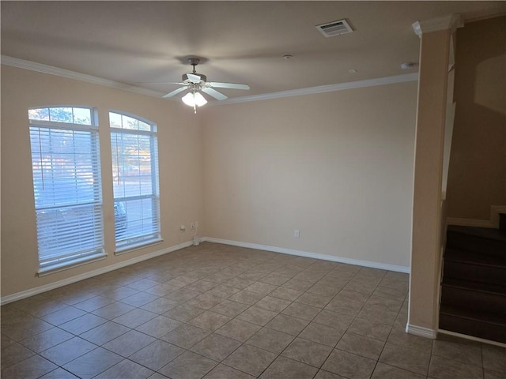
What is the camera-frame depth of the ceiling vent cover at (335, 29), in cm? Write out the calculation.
Opposite edges: (320, 32), (350, 24)
Real size across the line of sight ≈ 26.6 cm
Size in the image = sqrt((350 - 320)^2 + (32 - 24)^2) = 31 px
Focal length ≈ 320 px
Distance = focal length * real size / size in the image = 320 * 26.6 / 31 = 274.6 cm
